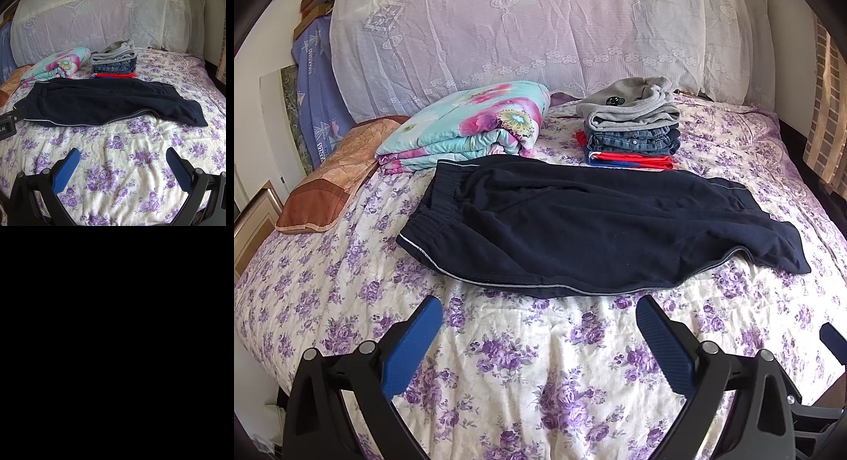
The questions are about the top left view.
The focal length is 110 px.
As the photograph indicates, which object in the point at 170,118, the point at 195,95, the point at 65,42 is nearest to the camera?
the point at 170,118

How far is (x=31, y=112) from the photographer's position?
0.27 m

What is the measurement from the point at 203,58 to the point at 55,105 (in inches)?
44.29

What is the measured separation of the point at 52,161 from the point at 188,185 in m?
0.26

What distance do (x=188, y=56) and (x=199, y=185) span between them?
3.183 ft

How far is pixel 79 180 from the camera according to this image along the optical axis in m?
0.18

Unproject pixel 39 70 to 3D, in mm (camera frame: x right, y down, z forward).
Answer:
(-445, -257, 493)

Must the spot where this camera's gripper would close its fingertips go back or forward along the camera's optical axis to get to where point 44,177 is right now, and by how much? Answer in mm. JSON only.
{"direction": "back", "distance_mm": 70}

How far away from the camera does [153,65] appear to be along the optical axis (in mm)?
646

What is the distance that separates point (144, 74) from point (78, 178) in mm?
590

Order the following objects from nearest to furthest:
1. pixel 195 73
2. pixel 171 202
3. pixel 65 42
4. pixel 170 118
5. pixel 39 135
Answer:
pixel 171 202 < pixel 39 135 < pixel 170 118 < pixel 195 73 < pixel 65 42

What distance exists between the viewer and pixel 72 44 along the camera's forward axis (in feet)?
2.38

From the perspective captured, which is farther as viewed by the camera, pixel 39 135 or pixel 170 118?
pixel 170 118

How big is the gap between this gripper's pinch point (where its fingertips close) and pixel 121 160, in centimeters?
9.8

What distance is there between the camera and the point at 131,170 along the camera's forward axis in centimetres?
18.6

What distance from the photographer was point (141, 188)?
155mm

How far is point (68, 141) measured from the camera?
25.7 centimetres

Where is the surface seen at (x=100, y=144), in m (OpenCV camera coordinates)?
(-0.030, 0.073, 0.245)

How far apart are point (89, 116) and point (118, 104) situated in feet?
0.30

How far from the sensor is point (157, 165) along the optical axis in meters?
0.19

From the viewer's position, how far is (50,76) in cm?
51.2

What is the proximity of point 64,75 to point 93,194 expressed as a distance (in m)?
0.56

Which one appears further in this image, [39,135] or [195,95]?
[195,95]

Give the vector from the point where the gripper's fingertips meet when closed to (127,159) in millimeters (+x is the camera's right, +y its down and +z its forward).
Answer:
(17, 54, 80)

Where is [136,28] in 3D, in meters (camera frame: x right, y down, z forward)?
(0.151, -0.638, 0.602)

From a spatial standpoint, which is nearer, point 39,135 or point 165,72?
point 39,135

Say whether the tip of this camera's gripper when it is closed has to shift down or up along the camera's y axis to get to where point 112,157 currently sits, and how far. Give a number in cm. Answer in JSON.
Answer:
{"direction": "down", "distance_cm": 5.1}
